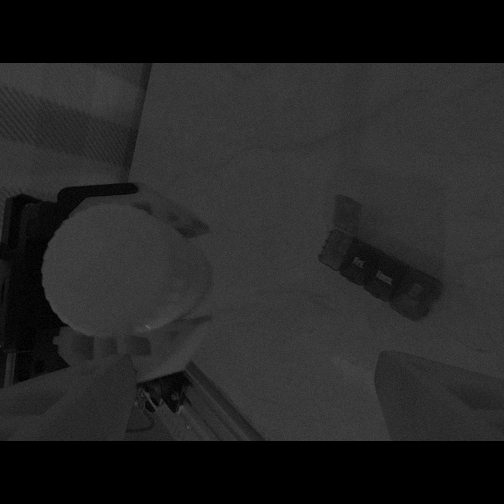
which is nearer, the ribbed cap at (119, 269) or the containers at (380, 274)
That would be the ribbed cap.
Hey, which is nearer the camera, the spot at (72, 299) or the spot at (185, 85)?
The spot at (72, 299) is closer.
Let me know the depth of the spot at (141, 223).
That's 9.6 cm.
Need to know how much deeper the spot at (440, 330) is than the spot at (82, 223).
It's 18.1 cm deeper.
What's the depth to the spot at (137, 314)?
It's about 9.4 cm away.
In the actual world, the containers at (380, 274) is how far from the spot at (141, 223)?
Around 24.9 cm.
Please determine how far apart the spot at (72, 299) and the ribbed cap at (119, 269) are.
They're about 1.6 cm apart.
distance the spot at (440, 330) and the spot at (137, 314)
I'd say 27.9 cm.
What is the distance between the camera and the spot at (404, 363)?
Maybe 8.0 cm.
